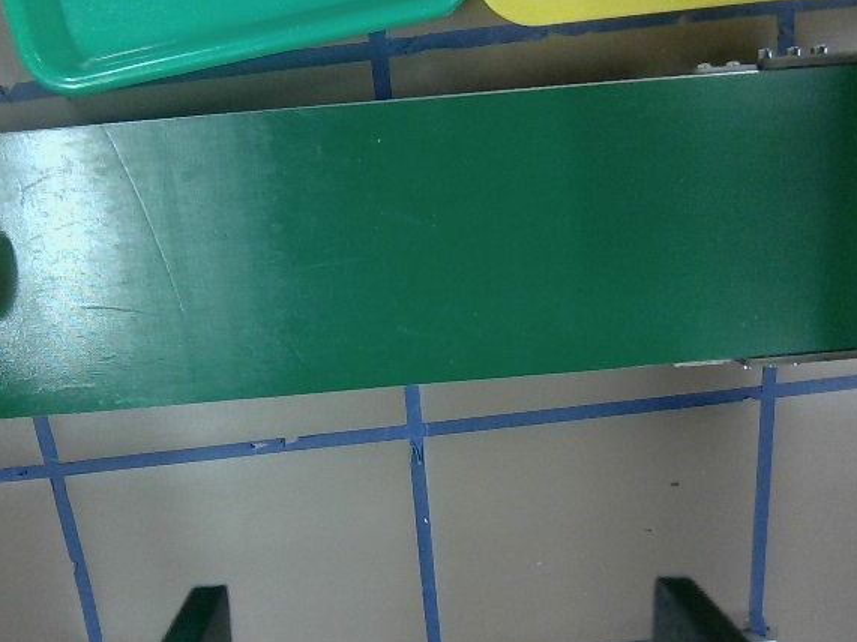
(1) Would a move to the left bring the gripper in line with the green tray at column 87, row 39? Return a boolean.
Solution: True
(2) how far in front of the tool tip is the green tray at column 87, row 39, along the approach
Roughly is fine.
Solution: Roughly 10 inches.
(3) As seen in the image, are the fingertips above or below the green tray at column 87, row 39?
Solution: Below.
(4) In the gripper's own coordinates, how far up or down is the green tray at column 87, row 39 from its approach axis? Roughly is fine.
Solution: Up 8 inches.
